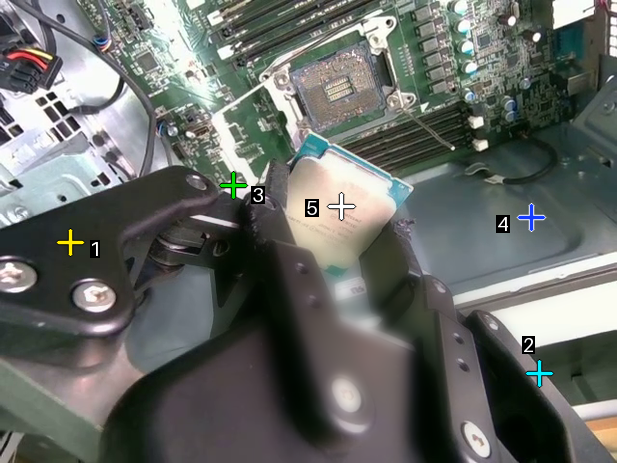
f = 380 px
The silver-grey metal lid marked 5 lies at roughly 5.7 inches from the camera.
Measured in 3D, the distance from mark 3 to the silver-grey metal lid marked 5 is 1.7 inches.
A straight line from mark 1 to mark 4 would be 9.9 inches long.
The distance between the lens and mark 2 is 3.8 inches.
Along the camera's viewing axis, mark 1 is 2.6 inches out.
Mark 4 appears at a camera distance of 9.4 inches.
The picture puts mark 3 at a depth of 4.9 inches.
